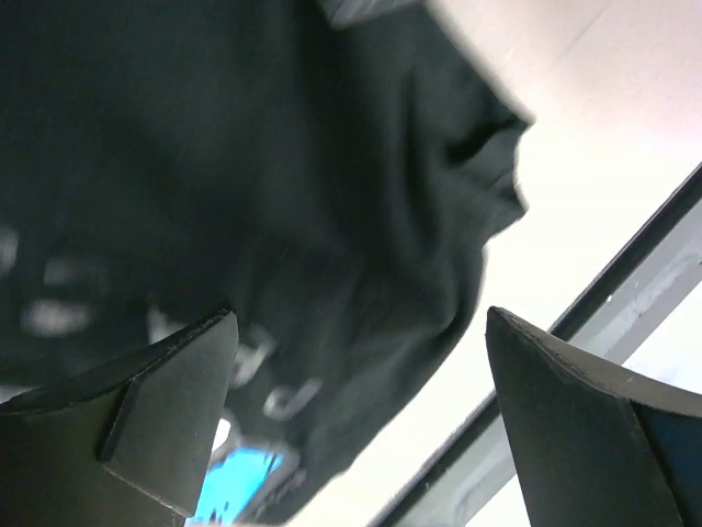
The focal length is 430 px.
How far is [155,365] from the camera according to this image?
3.69 inches

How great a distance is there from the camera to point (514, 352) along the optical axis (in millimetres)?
120

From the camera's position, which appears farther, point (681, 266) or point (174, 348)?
point (681, 266)

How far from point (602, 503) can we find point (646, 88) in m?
0.259

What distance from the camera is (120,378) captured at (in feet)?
0.280

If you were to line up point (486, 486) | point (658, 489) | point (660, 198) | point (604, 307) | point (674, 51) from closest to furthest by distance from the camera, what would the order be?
point (658, 489) < point (674, 51) < point (660, 198) < point (604, 307) < point (486, 486)

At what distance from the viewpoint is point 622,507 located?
72mm

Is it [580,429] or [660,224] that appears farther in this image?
[660,224]

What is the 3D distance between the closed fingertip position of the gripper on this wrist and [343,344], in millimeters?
23

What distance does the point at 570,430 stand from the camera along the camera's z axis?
3.44 inches

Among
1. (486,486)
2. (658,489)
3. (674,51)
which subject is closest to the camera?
(658,489)

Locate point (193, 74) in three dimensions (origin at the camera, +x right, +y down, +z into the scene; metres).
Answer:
(-0.051, -0.060, 0.134)

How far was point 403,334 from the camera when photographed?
0.170 meters

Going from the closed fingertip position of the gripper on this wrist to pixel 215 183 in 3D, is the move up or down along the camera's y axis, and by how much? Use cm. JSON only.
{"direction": "up", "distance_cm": 4.7}

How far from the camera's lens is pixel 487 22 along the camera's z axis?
18.0 cm

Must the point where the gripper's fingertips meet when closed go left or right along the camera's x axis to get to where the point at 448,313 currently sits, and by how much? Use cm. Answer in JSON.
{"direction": "right", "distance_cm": 3.6}

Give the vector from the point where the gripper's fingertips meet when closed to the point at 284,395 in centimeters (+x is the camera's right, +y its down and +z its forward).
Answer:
(-3.0, 3.3, 2.1)

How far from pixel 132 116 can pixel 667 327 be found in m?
0.506

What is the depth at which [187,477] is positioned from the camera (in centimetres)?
10.7

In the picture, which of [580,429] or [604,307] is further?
[604,307]

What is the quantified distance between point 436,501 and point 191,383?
0.363m

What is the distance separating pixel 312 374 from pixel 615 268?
29.7 cm

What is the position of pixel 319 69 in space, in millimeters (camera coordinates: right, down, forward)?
(-13, -69, 152)

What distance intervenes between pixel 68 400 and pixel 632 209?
0.350 m

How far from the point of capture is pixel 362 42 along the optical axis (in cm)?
15.5

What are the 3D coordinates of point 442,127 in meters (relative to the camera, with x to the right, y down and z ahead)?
(0.038, -0.061, 0.191)

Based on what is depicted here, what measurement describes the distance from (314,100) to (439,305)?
91 mm
